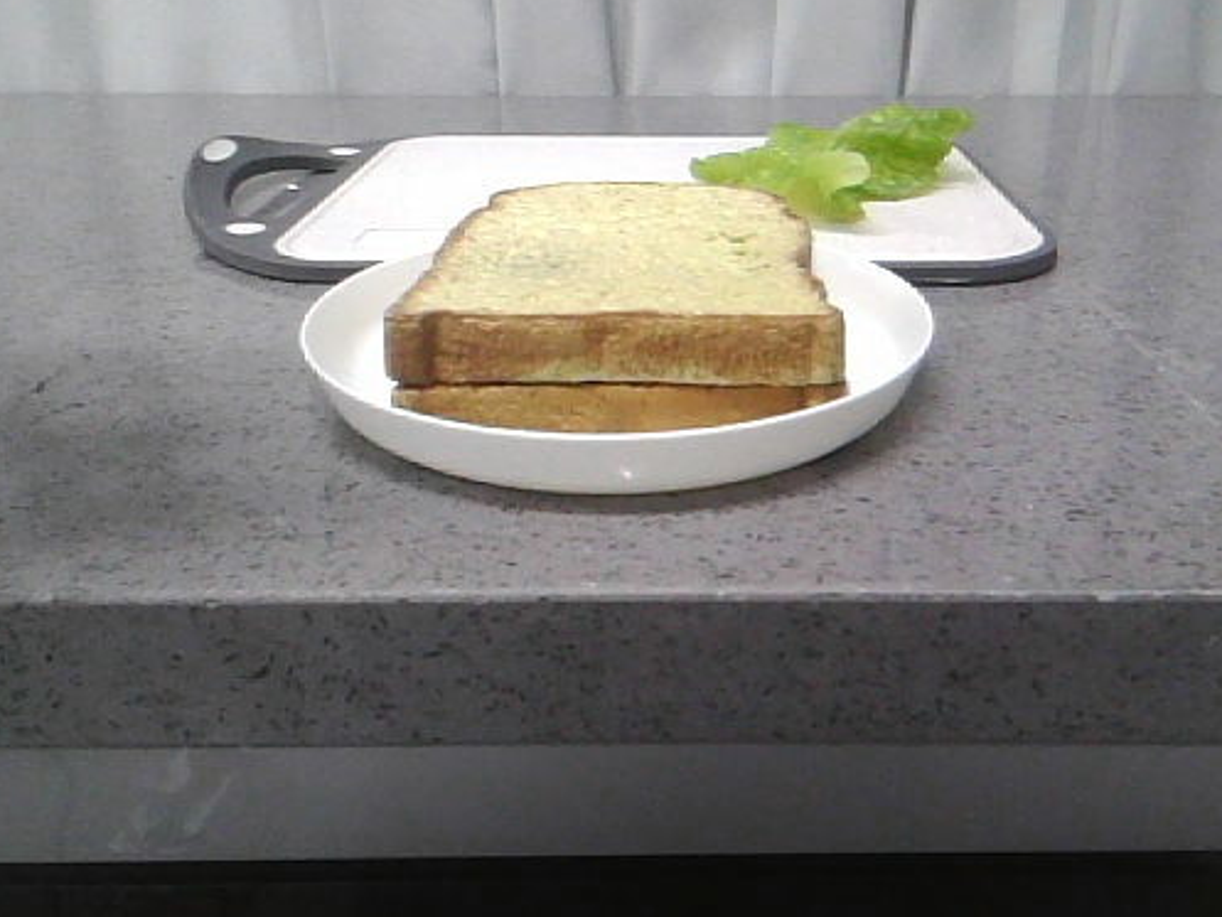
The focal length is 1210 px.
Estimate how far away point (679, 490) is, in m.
0.289
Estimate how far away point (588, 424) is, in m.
0.308
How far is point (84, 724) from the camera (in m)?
0.270
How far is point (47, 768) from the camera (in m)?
0.297
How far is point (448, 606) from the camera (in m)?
0.258
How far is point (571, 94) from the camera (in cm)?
84.4
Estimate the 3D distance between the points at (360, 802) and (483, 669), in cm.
6.7
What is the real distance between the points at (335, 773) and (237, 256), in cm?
24.5
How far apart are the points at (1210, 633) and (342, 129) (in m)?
0.735
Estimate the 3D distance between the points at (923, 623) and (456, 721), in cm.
10.6
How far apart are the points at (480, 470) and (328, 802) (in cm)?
9.4
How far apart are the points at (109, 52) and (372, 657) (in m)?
0.746
